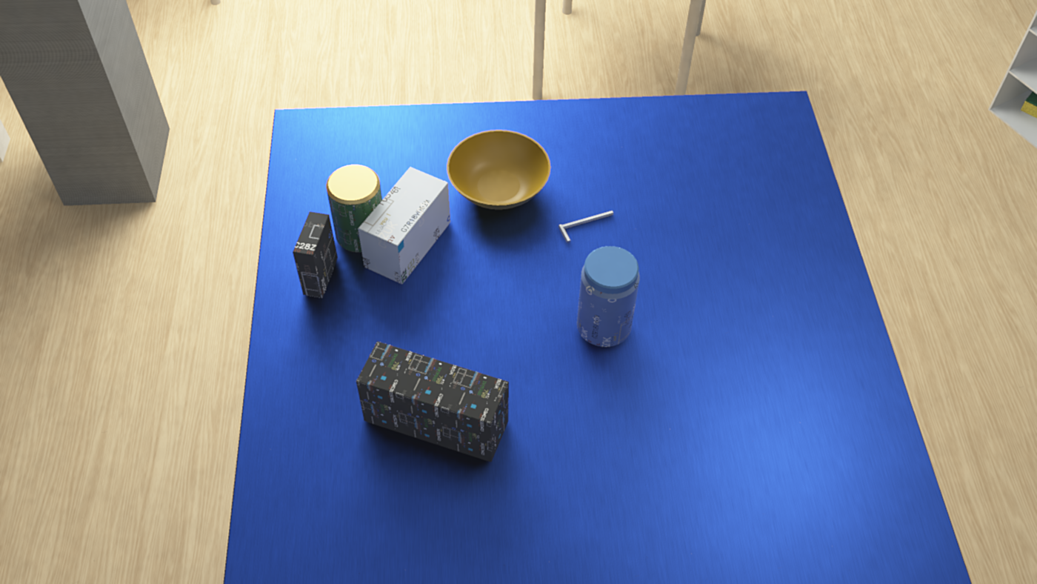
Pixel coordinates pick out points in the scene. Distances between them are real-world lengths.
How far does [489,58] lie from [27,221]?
128.5 cm

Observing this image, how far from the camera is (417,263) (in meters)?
1.506

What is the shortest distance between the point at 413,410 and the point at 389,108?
60.9cm

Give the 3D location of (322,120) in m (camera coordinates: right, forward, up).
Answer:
(-0.311, 1.684, 0.272)

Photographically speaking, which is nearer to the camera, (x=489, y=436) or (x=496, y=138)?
(x=489, y=436)

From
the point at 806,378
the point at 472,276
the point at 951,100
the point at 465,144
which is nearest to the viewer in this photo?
the point at 806,378

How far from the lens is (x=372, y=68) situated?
116.69 inches

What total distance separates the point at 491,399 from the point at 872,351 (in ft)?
1.756

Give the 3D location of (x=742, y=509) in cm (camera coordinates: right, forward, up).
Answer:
(27.1, 128.5, -26.3)

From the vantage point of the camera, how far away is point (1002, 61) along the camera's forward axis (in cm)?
301.4

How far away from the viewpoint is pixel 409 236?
4.741 ft

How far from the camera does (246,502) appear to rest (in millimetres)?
1283

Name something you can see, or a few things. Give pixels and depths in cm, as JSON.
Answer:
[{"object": "can", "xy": [352, 201], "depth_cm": 143.4}]

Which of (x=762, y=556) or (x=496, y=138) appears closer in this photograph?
(x=762, y=556)

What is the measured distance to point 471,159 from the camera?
160.9 cm

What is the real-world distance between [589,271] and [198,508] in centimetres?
119.3

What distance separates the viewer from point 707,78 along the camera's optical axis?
2.954 m

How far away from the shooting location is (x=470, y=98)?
2894 mm
